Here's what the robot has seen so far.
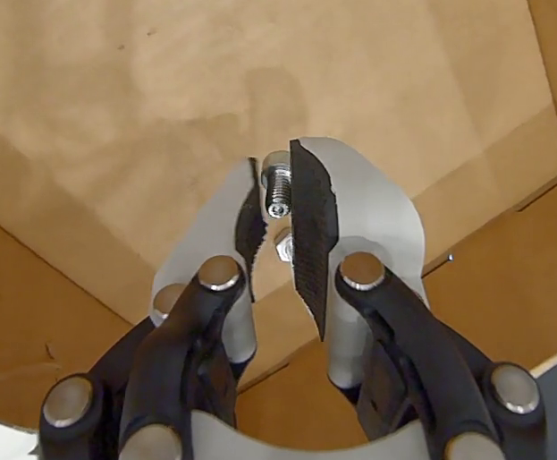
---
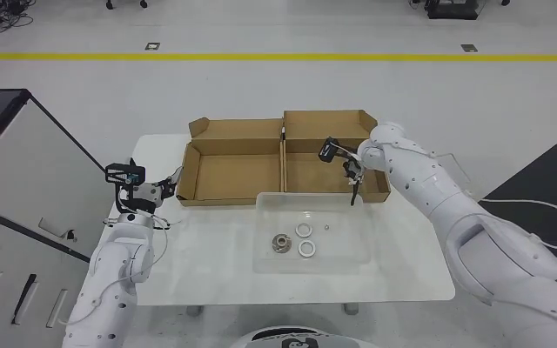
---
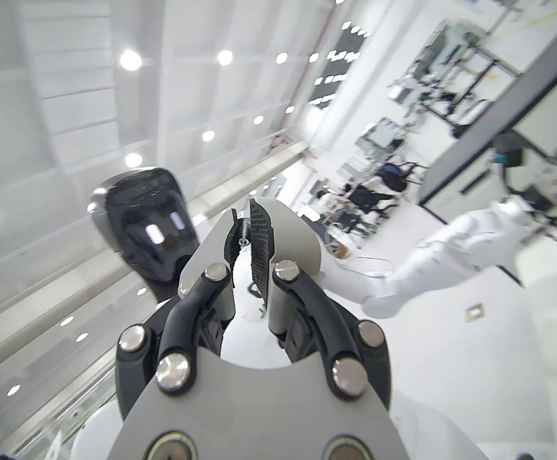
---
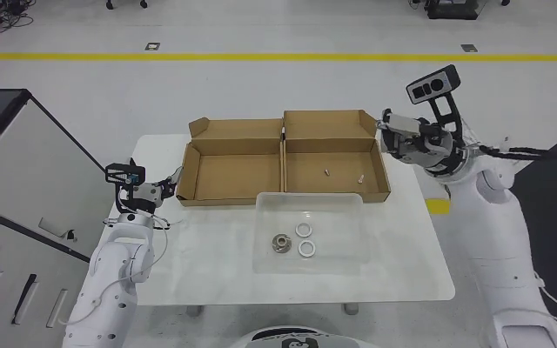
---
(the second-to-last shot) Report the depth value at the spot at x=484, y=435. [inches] 37.0 inches
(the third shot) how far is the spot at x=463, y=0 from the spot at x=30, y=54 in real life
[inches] 244.1 inches
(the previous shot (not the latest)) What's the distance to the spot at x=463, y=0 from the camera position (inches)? 134.4 inches
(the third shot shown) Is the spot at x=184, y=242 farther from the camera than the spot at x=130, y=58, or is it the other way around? the spot at x=130, y=58
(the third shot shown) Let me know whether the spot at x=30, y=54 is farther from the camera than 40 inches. yes
